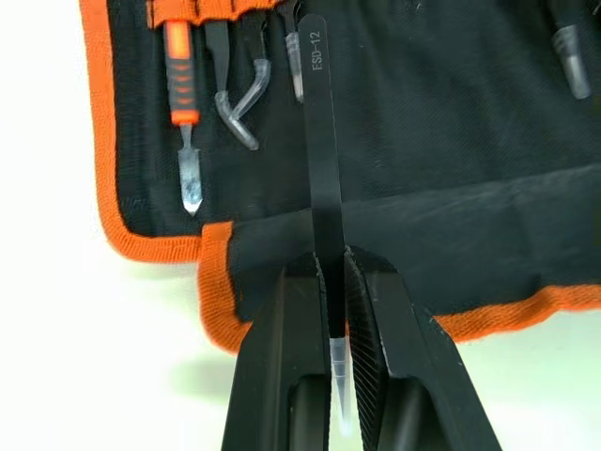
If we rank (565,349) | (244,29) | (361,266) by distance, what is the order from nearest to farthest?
(361,266), (565,349), (244,29)

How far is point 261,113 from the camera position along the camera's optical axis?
143 mm

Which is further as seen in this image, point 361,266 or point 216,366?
point 216,366

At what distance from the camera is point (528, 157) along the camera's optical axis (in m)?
0.130

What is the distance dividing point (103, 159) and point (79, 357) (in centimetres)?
7.2

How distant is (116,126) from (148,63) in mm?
29

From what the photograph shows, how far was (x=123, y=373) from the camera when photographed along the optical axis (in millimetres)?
129

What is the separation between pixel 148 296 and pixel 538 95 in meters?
0.158

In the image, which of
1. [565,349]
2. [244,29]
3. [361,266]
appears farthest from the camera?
[244,29]

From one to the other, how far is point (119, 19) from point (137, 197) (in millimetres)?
73

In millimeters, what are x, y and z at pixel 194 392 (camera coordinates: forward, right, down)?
(125, -35, 57)

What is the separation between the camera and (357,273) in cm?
8.1

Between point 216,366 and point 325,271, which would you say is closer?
point 325,271

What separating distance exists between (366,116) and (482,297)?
7.6 cm

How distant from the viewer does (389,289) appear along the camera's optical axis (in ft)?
0.243

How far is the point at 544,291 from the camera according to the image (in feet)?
0.394

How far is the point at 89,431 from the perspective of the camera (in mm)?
128

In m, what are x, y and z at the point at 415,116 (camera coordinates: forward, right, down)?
(0.137, 0.043, -0.040)

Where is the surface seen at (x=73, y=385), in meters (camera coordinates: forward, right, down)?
(0.130, -0.081, 0.057)

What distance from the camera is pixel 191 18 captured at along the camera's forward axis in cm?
14.3

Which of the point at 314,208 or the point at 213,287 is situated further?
the point at 213,287

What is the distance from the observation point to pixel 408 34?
0.139 meters
